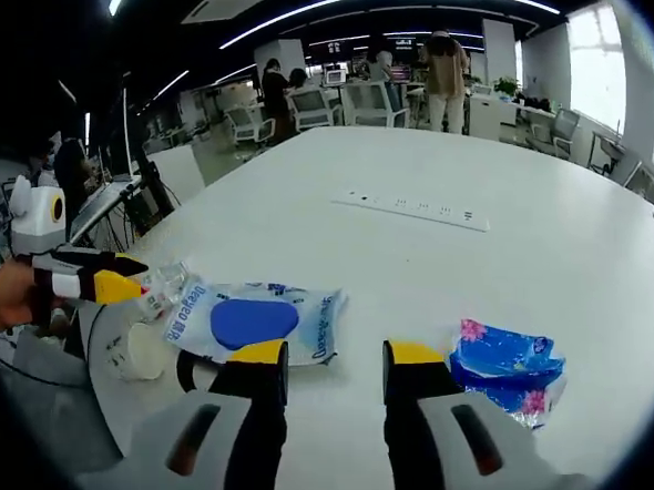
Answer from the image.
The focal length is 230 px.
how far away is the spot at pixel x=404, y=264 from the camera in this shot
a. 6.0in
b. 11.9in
b

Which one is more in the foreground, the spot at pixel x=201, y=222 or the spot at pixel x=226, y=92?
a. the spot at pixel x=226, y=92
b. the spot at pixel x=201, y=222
b

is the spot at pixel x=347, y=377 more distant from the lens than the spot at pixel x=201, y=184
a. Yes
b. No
b

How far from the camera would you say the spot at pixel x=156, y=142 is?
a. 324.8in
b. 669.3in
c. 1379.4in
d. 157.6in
d

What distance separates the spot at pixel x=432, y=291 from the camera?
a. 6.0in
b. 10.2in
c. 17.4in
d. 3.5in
b

